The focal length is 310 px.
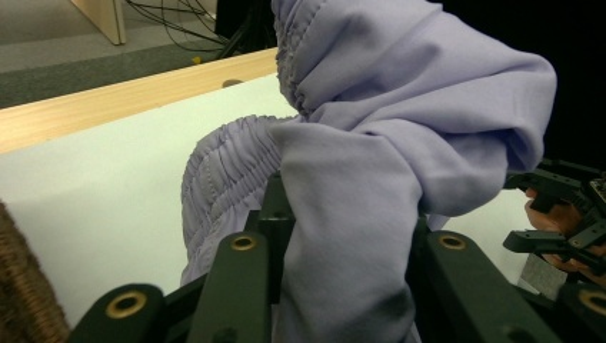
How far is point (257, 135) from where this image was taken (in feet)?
0.415

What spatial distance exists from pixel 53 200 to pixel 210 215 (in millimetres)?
297

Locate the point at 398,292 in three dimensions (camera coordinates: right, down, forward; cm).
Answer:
(2.2, 2.8, 7.1)

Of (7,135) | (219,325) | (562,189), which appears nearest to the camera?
(219,325)

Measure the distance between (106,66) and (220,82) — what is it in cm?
126.8

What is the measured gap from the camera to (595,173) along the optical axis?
306 millimetres

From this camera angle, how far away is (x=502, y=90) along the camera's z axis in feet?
0.259

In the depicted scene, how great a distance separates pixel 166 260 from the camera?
1.018 feet

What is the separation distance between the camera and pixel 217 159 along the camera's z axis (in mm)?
124

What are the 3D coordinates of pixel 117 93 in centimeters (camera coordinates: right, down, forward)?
(-27.9, -11.8, 46.4)

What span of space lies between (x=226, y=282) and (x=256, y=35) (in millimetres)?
1637

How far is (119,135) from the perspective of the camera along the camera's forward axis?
39.3cm

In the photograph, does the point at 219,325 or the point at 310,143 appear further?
the point at 310,143

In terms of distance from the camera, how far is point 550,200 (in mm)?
322

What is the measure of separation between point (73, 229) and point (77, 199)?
37 mm

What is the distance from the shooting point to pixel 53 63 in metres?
1.406

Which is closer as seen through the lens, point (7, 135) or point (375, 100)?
point (375, 100)

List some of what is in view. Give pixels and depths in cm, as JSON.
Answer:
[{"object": "cloth", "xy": [399, 129], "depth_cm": 7.7}]
